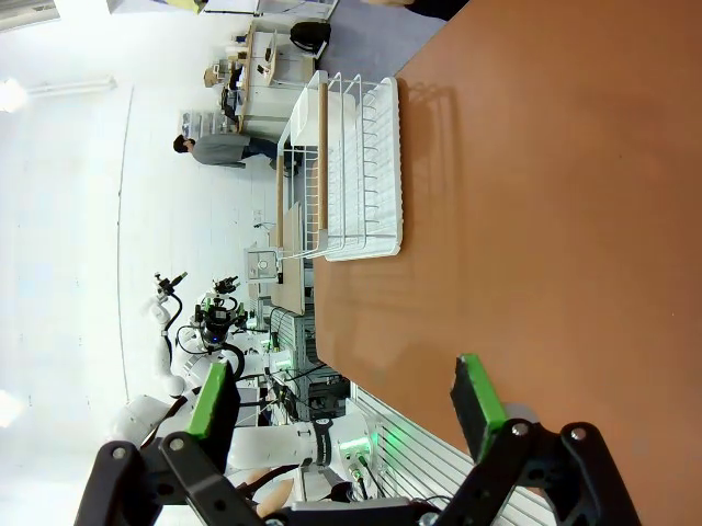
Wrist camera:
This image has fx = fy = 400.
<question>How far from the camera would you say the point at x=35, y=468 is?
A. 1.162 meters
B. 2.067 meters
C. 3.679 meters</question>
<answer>C</answer>
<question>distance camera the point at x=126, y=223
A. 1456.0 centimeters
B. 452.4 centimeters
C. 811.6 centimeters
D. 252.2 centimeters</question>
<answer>B</answer>
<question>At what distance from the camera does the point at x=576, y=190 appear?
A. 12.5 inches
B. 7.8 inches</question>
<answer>A</answer>
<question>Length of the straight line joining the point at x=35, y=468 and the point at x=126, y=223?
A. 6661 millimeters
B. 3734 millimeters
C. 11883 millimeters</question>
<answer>B</answer>
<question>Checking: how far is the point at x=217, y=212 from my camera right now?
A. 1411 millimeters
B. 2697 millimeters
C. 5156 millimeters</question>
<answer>C</answer>
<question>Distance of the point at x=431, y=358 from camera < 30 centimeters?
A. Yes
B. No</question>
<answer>B</answer>
